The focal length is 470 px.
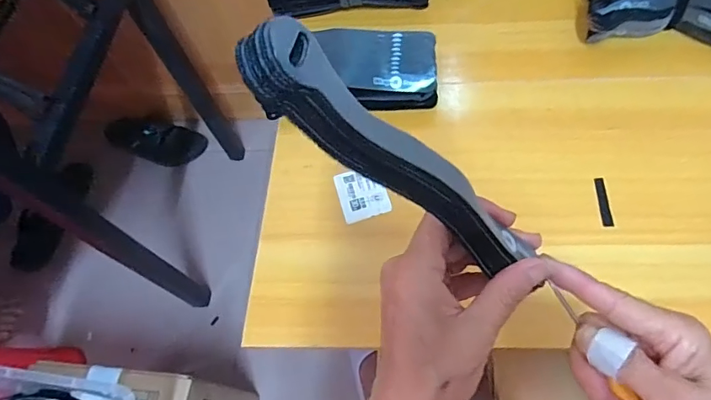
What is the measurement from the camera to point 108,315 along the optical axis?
1002 millimetres

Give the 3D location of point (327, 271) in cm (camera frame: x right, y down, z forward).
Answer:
(-2.6, 6.8, 45.6)

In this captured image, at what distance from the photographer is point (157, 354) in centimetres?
97.3

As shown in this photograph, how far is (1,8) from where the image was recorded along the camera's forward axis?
583 millimetres

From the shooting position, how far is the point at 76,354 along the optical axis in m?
0.981

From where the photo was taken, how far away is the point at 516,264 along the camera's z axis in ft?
0.776

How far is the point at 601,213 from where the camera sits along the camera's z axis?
1.457 ft

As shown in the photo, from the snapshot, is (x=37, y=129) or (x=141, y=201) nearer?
(x=37, y=129)

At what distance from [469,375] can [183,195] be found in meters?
1.002

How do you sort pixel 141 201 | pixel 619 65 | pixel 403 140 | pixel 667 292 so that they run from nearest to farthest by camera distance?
pixel 403 140, pixel 667 292, pixel 619 65, pixel 141 201

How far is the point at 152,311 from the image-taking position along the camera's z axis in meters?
1.000

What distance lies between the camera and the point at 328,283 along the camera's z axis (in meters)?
0.452

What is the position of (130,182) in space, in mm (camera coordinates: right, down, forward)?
(-540, -45, 1184)

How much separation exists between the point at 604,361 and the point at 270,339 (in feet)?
0.918

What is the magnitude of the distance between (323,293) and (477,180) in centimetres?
19.7

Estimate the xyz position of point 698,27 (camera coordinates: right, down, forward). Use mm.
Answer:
(397, -199, 500)

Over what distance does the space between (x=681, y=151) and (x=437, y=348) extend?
38.9cm

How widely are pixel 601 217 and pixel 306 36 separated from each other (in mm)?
383

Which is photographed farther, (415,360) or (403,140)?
(415,360)

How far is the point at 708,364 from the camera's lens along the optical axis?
0.219 meters

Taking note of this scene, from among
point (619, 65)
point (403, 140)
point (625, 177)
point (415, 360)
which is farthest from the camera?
point (619, 65)

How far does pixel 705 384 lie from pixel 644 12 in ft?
1.462

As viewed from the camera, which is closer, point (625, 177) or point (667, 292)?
point (667, 292)
